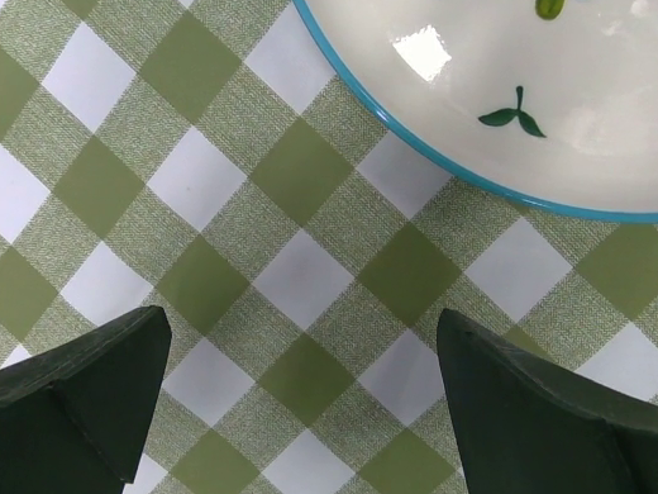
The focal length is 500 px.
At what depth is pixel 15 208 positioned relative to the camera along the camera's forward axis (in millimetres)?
166

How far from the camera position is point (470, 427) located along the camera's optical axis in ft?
0.379

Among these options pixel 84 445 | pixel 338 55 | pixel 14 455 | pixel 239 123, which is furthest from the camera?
pixel 239 123

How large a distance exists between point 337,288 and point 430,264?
0.031 meters

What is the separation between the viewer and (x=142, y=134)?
0.159 m

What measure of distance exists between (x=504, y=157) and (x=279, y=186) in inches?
2.65

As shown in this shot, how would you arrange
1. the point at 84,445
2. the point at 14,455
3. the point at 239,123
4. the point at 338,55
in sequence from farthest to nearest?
the point at 239,123 > the point at 338,55 > the point at 84,445 > the point at 14,455

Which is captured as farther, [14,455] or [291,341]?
[291,341]

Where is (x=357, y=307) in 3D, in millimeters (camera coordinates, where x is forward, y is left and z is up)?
(162, -9, -20)

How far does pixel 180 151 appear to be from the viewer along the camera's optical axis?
0.158m

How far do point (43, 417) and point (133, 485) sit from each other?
117mm

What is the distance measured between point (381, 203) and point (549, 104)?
5.5 centimetres

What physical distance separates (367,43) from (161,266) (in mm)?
96

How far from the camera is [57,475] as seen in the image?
8.5cm

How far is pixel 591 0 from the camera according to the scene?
13.7 centimetres

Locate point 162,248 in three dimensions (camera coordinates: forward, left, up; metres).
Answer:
(0.164, 0.056, -0.001)

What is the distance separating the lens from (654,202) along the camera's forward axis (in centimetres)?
13.7

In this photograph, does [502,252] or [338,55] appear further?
[502,252]

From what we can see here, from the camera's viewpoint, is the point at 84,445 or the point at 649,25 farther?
the point at 649,25

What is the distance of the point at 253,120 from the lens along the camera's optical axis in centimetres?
15.5

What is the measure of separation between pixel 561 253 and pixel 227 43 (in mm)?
122

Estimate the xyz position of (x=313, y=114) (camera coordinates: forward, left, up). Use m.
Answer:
(0.154, 0.005, 0.041)

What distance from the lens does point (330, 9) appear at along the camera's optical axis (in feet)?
0.452
